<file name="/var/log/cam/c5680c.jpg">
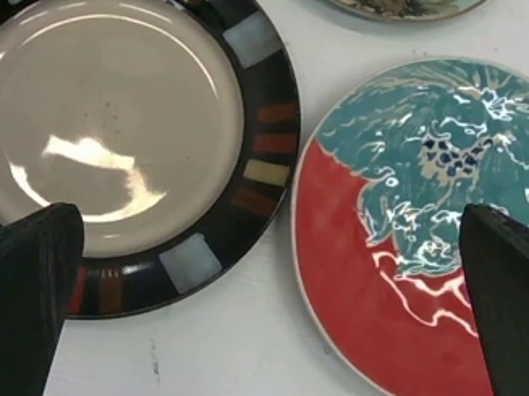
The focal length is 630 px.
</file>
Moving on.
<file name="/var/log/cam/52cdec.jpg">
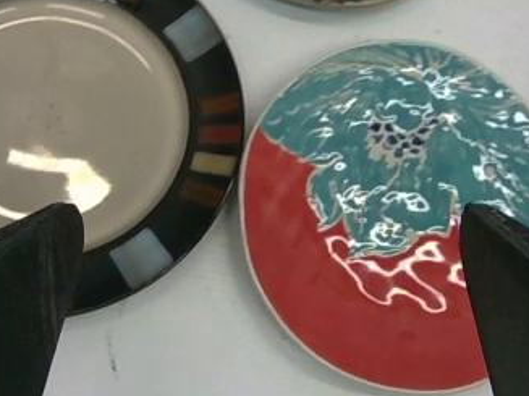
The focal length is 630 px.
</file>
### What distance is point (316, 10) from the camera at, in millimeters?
around 408 mm

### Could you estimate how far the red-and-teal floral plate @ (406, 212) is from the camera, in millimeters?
around 385 mm

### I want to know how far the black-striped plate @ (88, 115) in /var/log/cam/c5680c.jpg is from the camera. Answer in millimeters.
around 366 mm

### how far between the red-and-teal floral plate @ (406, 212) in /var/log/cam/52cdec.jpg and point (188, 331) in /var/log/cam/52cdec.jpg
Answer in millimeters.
around 147 mm

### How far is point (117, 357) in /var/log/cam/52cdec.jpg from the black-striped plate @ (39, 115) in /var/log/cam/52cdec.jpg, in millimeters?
around 144 mm

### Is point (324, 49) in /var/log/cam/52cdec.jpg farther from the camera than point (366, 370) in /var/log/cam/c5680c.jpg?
yep

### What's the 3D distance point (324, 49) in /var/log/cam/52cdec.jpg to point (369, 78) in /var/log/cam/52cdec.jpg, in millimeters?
around 39 mm

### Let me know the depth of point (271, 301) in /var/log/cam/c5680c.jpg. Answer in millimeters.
around 364 mm

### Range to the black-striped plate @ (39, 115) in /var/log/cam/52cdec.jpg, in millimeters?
around 368 mm

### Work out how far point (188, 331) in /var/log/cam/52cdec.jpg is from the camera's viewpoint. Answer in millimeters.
around 361 mm

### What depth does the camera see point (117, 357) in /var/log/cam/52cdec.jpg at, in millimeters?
around 353 mm

